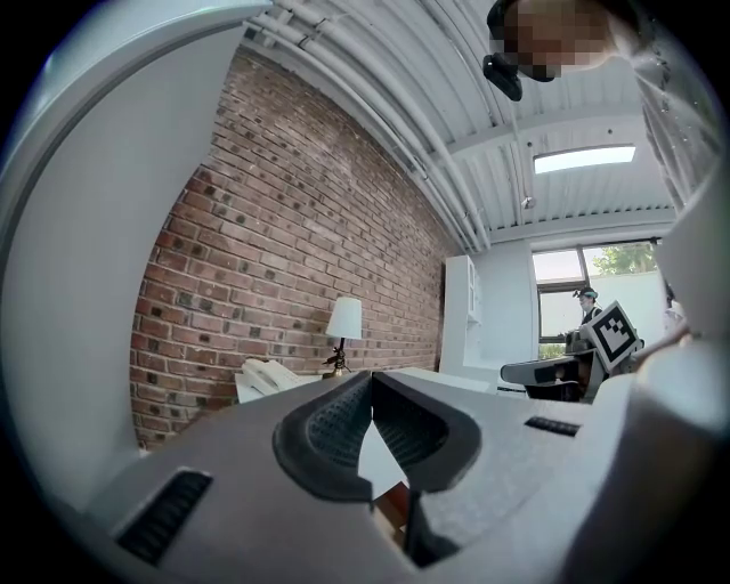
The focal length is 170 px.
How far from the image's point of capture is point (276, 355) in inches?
24.90

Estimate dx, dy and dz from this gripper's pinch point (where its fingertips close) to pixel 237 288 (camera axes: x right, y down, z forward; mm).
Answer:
(-493, -60, 437)

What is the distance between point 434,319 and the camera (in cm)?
168.1

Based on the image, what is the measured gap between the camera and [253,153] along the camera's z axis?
56.0cm

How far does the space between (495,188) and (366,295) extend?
2301mm

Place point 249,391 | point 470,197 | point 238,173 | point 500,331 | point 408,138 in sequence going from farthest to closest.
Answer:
point 500,331
point 470,197
point 408,138
point 238,173
point 249,391

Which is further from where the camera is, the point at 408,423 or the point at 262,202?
the point at 262,202

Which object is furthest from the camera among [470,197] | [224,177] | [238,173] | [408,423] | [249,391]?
[470,197]

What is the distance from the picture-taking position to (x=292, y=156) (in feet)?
2.285

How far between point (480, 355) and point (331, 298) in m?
2.473

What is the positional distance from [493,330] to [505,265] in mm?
1086

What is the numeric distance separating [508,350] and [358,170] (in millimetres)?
2903

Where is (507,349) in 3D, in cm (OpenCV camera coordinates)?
(203.3, 88.5, 206.1)

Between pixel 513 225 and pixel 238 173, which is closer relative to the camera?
pixel 238 173

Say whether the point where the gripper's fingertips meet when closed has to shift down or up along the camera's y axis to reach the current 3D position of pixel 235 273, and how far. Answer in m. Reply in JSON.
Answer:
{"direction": "up", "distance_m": 0.115}

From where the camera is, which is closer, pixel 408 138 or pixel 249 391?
pixel 249 391

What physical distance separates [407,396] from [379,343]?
3.427 ft

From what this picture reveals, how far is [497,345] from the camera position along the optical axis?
7.075 feet

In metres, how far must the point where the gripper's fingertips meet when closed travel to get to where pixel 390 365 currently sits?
1.154

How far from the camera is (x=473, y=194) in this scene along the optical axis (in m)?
1.960

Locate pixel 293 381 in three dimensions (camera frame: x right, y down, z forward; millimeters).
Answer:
(-248, 304, 503)

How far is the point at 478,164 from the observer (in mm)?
1520

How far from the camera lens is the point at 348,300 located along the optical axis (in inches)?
29.00

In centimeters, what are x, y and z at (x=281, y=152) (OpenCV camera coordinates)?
(-42.7, -67.1, 65.1)

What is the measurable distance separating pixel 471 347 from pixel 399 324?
4.602ft

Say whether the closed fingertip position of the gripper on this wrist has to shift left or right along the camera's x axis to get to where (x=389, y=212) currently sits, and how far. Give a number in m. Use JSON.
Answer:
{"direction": "right", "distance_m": 0.149}

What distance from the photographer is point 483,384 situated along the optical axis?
0.836 meters
